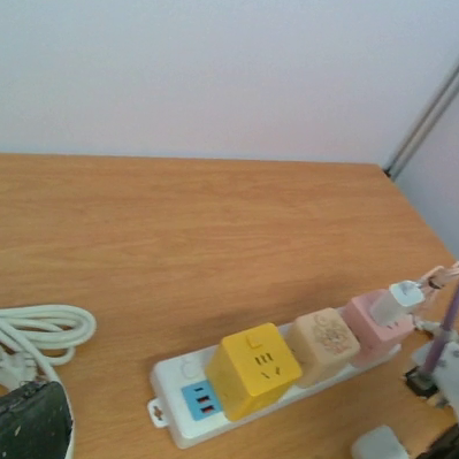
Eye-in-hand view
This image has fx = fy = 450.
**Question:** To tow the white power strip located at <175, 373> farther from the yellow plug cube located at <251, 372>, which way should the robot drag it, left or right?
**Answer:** left

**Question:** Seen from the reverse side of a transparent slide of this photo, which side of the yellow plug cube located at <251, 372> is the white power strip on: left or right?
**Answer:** right

